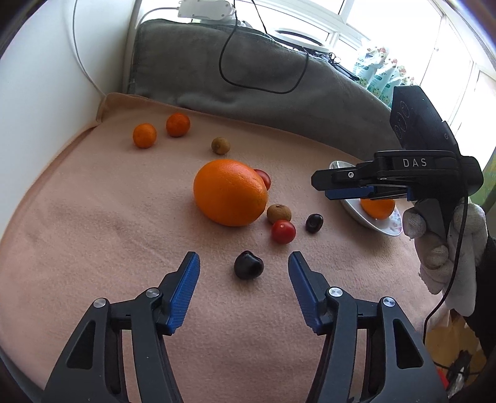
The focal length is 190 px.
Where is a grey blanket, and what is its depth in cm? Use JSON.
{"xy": [248, 77], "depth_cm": 29.5}
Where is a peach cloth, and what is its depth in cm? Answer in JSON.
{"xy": [92, 217], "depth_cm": 14.6}
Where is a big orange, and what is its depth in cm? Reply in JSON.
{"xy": [230, 192], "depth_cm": 16.5}
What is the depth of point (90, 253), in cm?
12.3
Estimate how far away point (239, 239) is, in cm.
18.6
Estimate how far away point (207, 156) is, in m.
0.270
